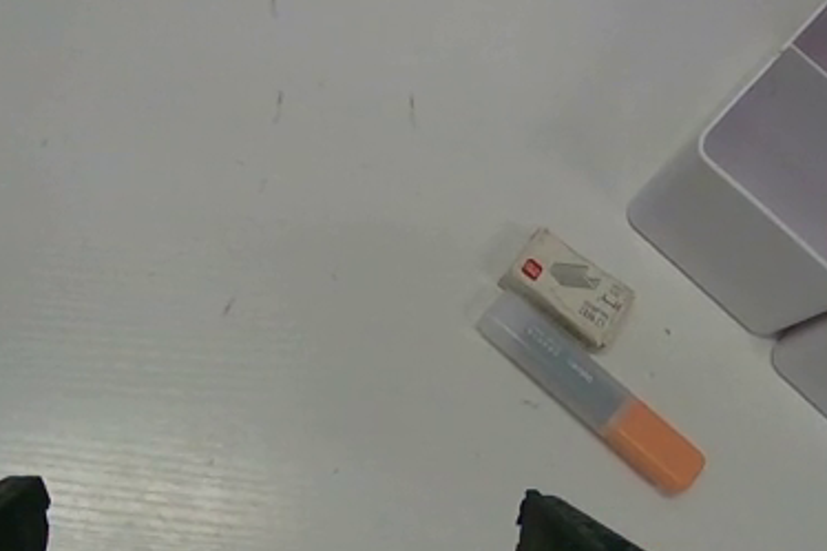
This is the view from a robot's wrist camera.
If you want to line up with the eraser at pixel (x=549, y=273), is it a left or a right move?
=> It's right for the eraser at pixel (x=549, y=273).
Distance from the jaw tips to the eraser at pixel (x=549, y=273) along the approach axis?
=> 21.3 cm ahead.
